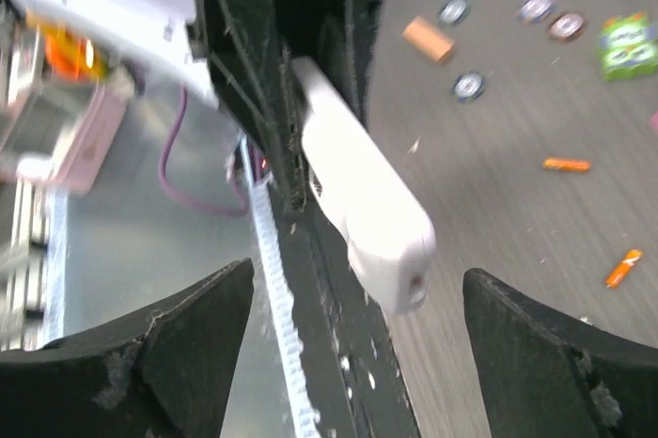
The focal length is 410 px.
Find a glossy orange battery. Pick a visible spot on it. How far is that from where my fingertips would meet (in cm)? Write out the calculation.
Where the fingertips would meet: pixel (355, 273), depth ≈ 14.9 cm
Glossy orange battery: pixel (632, 258), depth ≈ 37.4 cm
Ahead = object depth − fingertip depth = 37.4 − 14.9 = 22.5 cm
Right of the fingertips ≈ 25.2 cm
Down from the fingertips ≈ 1.2 cm
Straight-line distance = √(ahead² + right² + down²) = √(22.5² + 25.2² + 1.2²) = 33.8 cm
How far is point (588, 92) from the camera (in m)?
0.448
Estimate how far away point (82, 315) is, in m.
0.588
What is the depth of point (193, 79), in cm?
41.5
